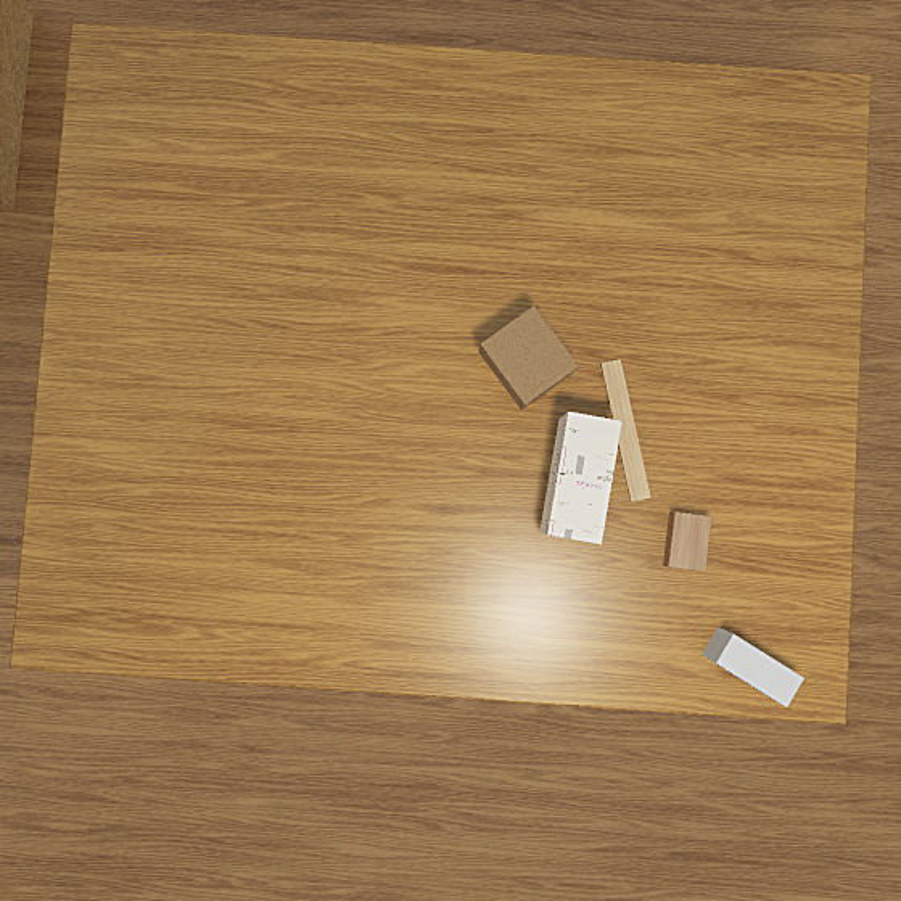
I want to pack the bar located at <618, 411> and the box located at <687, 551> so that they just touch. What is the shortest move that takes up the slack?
2.4 cm
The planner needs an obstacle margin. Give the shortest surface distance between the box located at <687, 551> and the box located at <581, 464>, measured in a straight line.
7.5 cm
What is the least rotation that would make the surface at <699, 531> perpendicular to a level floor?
90°
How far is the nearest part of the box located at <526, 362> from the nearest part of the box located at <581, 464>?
3.0 cm
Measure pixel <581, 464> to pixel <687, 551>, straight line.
14.8 cm
